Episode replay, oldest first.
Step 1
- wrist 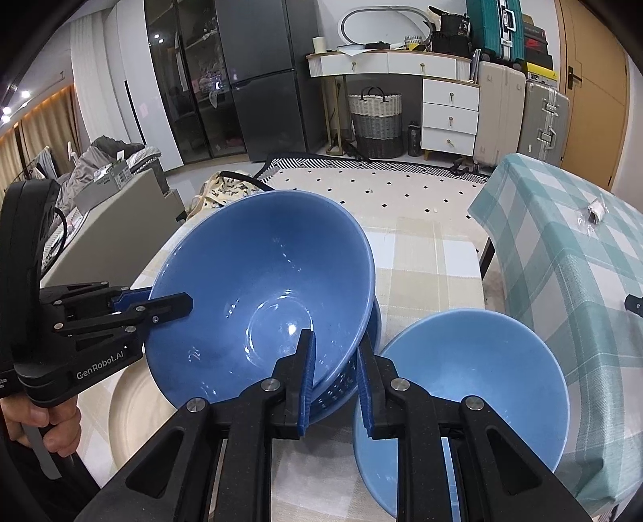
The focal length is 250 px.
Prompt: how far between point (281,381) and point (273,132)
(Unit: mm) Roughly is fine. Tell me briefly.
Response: Roughly 1763 mm in a straight line.

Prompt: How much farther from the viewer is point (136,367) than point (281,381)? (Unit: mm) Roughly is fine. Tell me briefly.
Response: About 143 mm further away.

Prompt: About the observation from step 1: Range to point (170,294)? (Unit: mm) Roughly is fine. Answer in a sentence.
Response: The depth is 166 mm.

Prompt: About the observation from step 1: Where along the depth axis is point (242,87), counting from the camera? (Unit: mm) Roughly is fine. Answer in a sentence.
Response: It's about 1204 mm away.

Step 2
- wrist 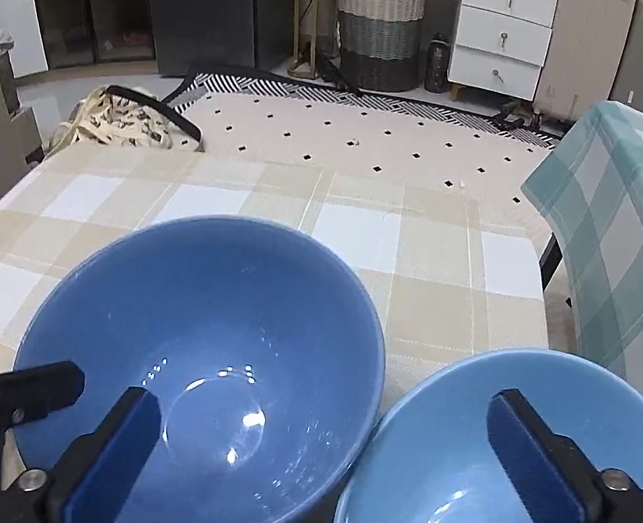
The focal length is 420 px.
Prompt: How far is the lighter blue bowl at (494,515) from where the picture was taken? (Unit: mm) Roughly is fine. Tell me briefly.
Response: About 170 mm.

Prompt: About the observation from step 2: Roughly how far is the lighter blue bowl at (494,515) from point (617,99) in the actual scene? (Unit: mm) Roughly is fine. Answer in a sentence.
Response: That's roughly 1671 mm.

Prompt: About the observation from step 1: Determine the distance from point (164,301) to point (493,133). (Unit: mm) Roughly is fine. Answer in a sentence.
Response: They're about 1690 mm apart.

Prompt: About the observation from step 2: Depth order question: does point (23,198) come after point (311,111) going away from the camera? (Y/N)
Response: N

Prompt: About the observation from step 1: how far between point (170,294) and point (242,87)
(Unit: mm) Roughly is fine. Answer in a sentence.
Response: I get 1728 mm.

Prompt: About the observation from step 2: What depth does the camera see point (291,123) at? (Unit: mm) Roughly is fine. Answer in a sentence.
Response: Its depth is about 1270 mm.

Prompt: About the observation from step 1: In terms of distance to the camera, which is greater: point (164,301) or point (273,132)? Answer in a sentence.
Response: Point (273,132) is further.

